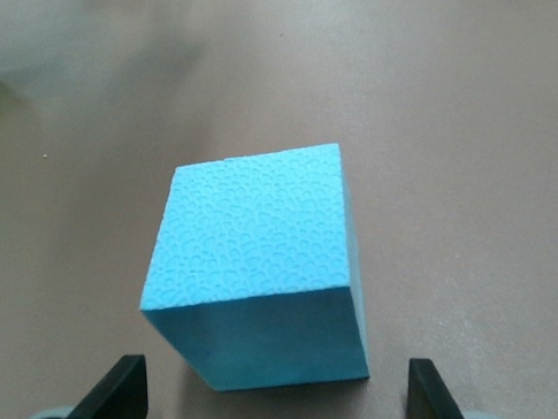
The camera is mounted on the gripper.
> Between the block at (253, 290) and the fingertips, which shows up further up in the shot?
the block at (253, 290)
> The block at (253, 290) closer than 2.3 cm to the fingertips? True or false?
false
